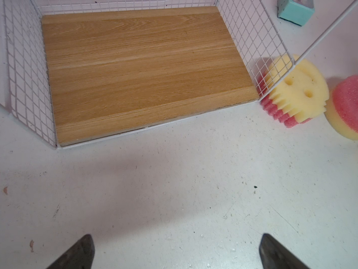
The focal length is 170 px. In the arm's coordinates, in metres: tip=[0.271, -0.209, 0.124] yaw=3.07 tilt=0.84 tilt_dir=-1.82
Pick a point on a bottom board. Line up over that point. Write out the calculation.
Bottom board: at (142, 73)
Going straight down, the gripper lands at: (155, 230)
Gap right in the picture: about -0.028 m
Gap up in the picture: about 0.195 m
Picture right, in the arm's axes = (cos(yaw), sin(yaw)) = (cos(3.07), sin(3.07)) = (-0.997, 0.072)
Picture up, in the arm's axes = (-sin(yaw), cos(yaw)) = (-0.072, -0.997)
Move = gap right * picture right + gap up * picture up = -0.028 * (-0.997, 0.072) + 0.195 * (-0.072, -0.997) = (0.014, -0.196) m
New position = tip + move = (0.271, -0.209) + (0.014, -0.196) = (0.285, -0.405) m
Length of the move = sqrt(0.014^2 + (-0.196)^2) = 0.196 m
Lined up to begin with (within 0.02 m)? 0.196 >= 0.02, so no
